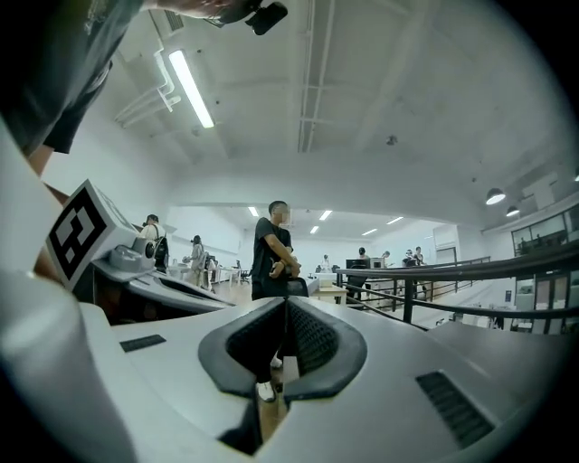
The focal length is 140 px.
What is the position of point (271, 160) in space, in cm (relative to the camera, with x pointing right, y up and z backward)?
(-31.1, 147.8, -283.4)

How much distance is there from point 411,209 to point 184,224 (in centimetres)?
569.5

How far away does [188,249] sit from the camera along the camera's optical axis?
3234mm

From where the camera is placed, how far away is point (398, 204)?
2662 mm

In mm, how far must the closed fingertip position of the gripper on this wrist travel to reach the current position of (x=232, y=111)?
2957

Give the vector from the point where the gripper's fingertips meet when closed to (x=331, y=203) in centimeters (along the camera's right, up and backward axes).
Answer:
(95.2, 54.8, -264.3)

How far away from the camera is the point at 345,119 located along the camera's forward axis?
206.4cm

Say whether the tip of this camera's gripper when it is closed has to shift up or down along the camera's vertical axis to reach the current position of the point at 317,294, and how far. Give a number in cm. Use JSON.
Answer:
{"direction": "down", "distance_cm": 76.9}

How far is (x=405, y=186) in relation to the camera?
2611 millimetres

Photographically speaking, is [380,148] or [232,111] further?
[380,148]

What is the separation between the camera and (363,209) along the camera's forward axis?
2732 millimetres

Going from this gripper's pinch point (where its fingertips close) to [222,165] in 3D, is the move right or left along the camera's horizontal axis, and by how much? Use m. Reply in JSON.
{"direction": "left", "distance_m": 1.458}

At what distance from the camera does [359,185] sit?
272.4cm

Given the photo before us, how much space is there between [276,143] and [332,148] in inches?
49.92

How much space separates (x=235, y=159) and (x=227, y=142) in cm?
42.4

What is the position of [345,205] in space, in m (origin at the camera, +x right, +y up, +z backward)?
(1.246, 0.465, -2.745)

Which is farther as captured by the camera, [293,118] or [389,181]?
[389,181]

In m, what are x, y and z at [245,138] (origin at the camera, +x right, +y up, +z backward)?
(-0.852, 1.881, -2.548)

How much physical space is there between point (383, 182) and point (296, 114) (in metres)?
2.345

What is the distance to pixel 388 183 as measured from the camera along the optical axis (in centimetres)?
265.8

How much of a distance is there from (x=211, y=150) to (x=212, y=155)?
146mm

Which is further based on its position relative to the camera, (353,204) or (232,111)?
(353,204)

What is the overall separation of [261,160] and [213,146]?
45.09 inches

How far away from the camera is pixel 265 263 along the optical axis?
1218 mm

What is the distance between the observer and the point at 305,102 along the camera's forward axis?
1769mm
